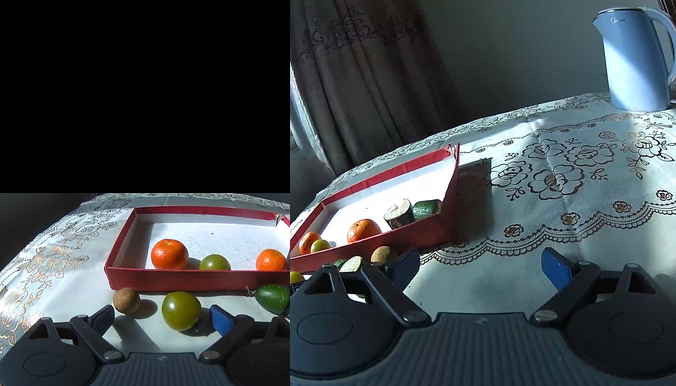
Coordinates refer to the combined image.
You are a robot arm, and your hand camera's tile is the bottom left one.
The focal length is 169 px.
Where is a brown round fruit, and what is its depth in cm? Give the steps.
Position in the image: (126, 300)
Endpoints: (122, 288), (131, 313)
Apparent size = sqrt((131 - 122)**2 + (313 - 288)**2) = 27 px
Actual size ~ 2.5 cm
Depth = focal length * actual size / apparent size = 169 * 2.5 / 27 = 15.6 cm
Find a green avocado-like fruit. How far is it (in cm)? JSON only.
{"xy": [273, 301], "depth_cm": 14.0}
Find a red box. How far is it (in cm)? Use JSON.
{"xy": [211, 278], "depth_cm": 16.2}
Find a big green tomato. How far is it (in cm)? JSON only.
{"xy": [181, 310], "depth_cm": 13.0}
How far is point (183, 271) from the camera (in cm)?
15.8
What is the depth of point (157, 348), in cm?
13.0
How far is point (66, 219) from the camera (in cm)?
39.6
